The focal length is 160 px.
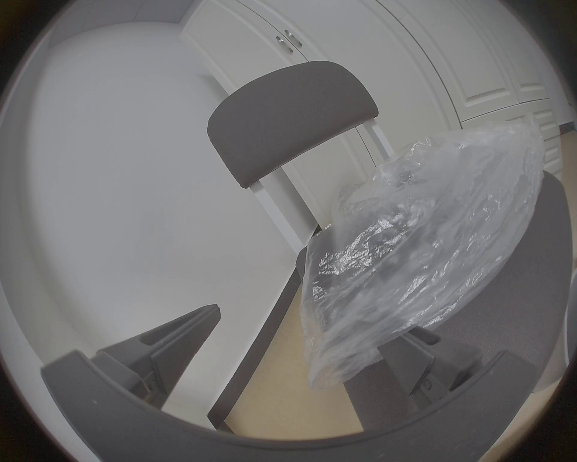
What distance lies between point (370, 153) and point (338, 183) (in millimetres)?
198

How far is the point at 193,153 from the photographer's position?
2.116 feet

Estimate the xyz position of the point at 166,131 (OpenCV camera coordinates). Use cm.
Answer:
(-59.4, -48.6, 55.5)

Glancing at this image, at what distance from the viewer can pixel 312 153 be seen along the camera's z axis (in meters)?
0.651

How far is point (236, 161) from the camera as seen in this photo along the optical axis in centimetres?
27.2

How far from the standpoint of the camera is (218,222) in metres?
0.675

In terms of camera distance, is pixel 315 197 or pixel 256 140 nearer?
pixel 256 140

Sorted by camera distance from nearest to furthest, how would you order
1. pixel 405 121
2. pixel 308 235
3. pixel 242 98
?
1. pixel 242 98
2. pixel 405 121
3. pixel 308 235

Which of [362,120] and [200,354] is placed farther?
[200,354]

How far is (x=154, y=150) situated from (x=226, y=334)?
85.1 centimetres

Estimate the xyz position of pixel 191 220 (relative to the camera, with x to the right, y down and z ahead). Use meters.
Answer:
(-0.404, -0.045, 0.582)

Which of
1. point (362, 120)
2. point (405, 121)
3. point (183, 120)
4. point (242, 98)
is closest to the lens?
point (242, 98)

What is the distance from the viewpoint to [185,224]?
0.559 meters

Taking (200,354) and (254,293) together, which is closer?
(200,354)

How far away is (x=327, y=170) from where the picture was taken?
674mm

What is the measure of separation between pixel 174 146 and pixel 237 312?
821 mm

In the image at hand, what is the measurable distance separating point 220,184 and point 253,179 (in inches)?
20.79

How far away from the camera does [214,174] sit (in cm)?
71.3

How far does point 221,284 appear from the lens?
604mm

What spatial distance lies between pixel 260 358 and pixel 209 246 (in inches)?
22.26

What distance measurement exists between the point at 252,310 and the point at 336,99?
0.813 m

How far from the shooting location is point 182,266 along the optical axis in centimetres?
51.0

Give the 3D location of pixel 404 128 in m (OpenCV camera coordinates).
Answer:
(0.432, -0.384, 0.430)
